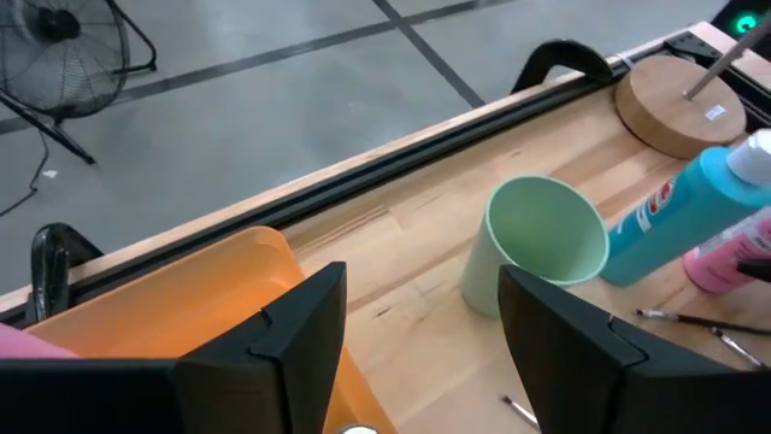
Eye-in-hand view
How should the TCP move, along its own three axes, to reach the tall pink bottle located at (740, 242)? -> right by 29.7 centimeters, down by 7.8 centimeters and forward by 21.5 centimeters
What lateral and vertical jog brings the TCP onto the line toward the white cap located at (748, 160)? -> right by 21.1 centimeters and up by 0.9 centimeters
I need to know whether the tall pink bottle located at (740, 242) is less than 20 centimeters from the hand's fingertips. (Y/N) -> N
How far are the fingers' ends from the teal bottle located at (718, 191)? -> 24.8 centimeters
